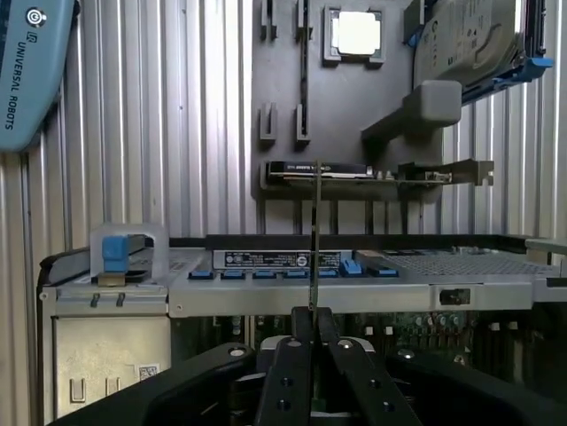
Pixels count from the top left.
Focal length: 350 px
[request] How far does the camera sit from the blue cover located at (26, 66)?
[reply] 30.6 cm
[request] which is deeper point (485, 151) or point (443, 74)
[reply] point (485, 151)
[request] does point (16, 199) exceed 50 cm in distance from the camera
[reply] no
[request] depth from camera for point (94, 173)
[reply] 35.2 cm
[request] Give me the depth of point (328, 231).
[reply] 37.5 cm
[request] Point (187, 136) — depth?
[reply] 35.9 cm
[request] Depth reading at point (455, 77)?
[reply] 29.1 cm
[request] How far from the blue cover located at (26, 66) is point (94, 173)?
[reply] 10.7 cm
